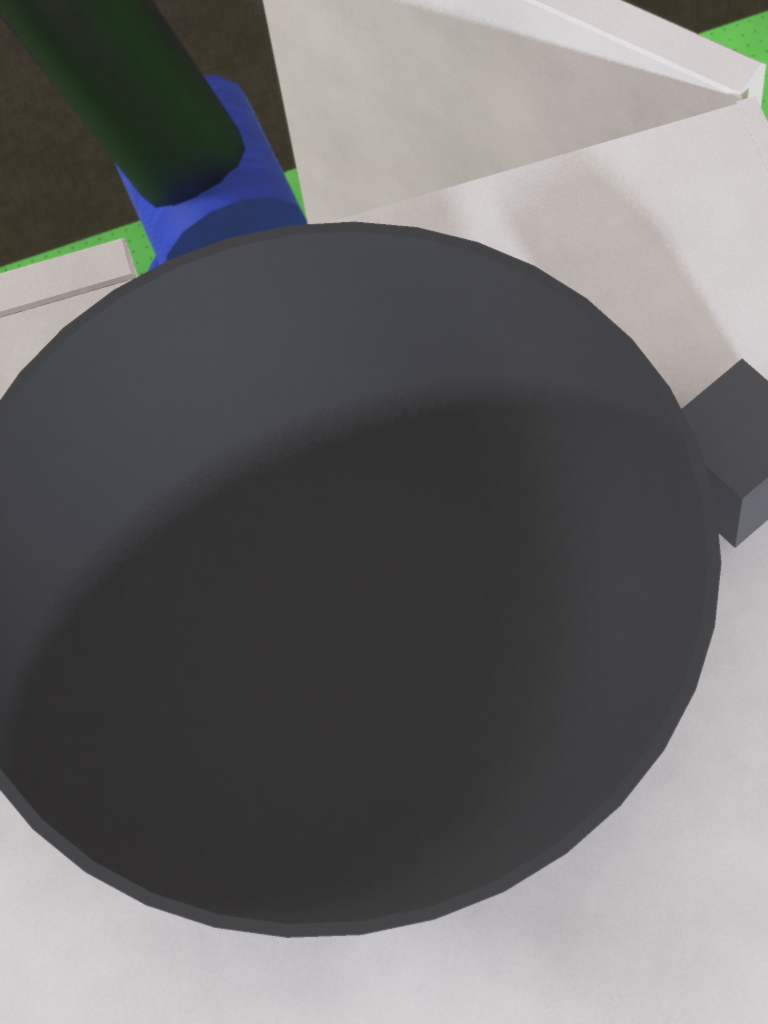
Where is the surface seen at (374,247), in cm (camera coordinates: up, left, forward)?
(6.6, 0.2, 53.7)

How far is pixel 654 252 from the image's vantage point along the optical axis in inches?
23.00

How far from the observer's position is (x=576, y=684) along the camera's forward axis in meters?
0.52

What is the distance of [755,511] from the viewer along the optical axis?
20.98 inches

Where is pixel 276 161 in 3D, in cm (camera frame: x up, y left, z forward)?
(19.5, 6.0, 118.9)

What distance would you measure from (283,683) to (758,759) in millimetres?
118

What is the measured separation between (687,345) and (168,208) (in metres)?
0.63

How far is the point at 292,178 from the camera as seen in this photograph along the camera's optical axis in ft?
4.47

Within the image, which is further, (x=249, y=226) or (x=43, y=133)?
(x=43, y=133)

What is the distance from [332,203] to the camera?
2.642 feet

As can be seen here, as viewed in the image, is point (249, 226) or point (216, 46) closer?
point (249, 226)

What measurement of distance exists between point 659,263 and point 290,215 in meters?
0.61

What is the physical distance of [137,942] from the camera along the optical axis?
0.51 metres

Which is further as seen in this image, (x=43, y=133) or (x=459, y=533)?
(x=43, y=133)

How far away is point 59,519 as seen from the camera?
1.750 feet

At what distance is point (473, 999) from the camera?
49.7cm

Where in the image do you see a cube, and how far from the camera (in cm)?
(735,448), 52.4 cm

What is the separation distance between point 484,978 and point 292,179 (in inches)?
36.35
